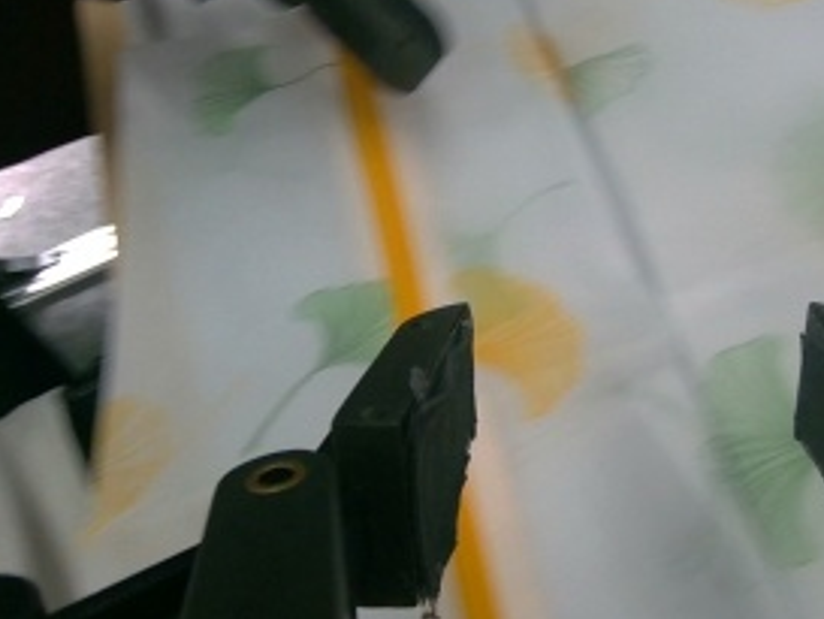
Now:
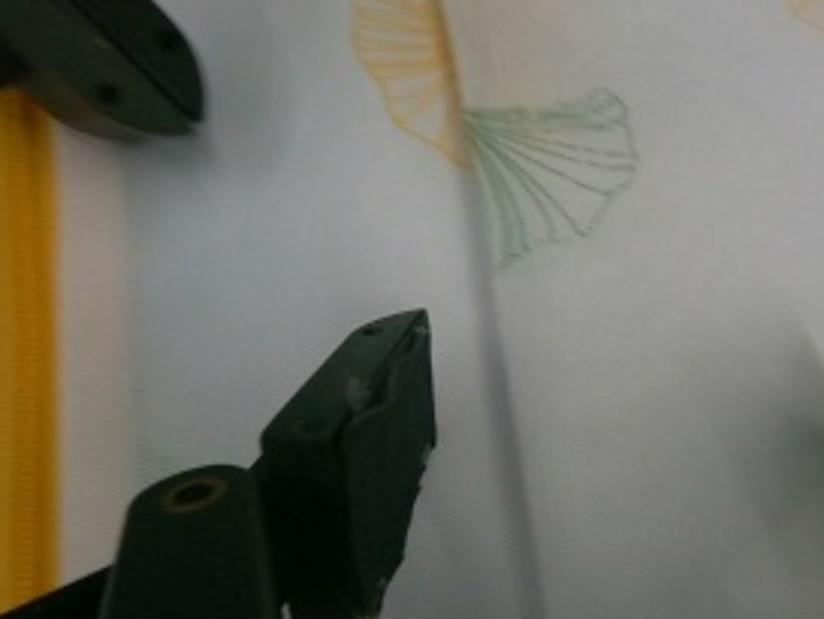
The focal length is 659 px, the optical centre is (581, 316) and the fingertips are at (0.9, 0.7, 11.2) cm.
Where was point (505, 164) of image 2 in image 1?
[590, 89]
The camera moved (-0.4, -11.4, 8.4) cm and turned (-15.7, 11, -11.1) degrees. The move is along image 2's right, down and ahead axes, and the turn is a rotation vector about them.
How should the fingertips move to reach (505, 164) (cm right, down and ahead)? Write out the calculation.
Same point in image 1: (590, 89)
Lens distortion: small
Corrected for the turn = (590, 89) rotated by (15.7, -11, 11.1) degrees = (525, -149)
Parallax in y = -149 - 164 = -313 px
Pixels from centre = -149 - 316 = -465 px
Depth = (focal length * move down - pixels from centre * move ahead) / parallax = (659 * (-11.4) - (-465) * 8.4) / (-313) = (-7512.6 - (-3906)) / (-313) = -3606.6 / (-313) = 11.5 cm
Right of the camera = (x - centre x) * depth / focal length = (505 - 581) * 11.5 / 659 = -1.3 cm
Down from the camera = (y - centre y) * depth / focal length = (164 - 316) * 11.5 / 659 = -2.7 cm
From the fingertips = (right, down, depth) - fingertips = (-1.3, -2.7, 11.5) - (0.9, 0.7, 11.2) = (-2.2, -3.4, 0.3) cm
Between the fingers? no
